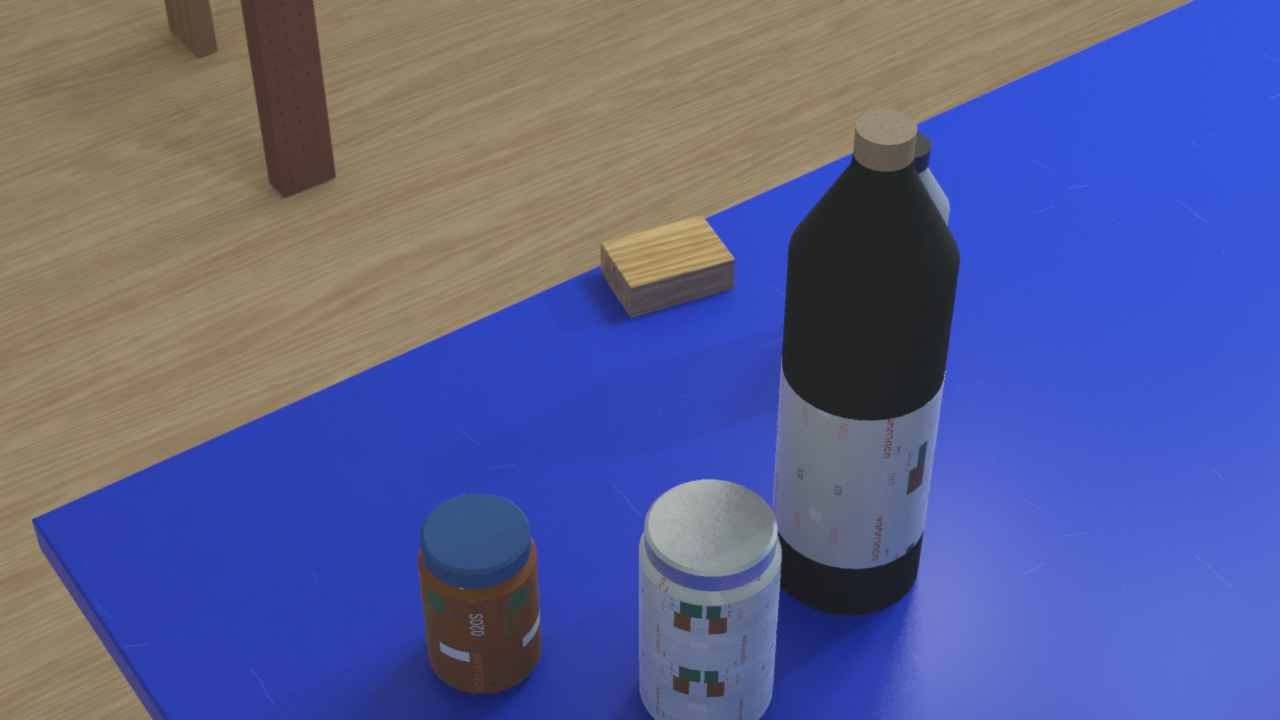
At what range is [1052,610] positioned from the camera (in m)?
1.148

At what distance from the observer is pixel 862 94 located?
2.697 meters

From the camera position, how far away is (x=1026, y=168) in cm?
146.5

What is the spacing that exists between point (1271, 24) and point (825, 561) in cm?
74.4

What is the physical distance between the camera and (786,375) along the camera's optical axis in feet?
3.489

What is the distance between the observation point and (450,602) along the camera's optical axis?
1.049 m

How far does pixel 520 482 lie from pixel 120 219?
1.418 metres

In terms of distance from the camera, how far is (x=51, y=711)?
192.2 cm

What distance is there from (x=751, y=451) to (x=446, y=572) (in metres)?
0.274

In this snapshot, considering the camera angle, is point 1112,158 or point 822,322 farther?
point 1112,158

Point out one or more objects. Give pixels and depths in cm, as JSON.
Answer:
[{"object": "jar", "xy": [708, 603], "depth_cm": 100.0}]

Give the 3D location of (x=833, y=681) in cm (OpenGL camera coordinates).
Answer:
(10.8, -17.9, -110.9)

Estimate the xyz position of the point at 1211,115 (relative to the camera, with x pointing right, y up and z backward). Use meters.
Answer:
(0.435, 0.186, -1.515)

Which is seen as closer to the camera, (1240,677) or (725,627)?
(725,627)

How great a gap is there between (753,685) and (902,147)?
0.299 meters

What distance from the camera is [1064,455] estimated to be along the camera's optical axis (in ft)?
4.075

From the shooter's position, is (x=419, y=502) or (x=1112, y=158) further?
(x=1112, y=158)

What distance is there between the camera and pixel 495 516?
106.3cm
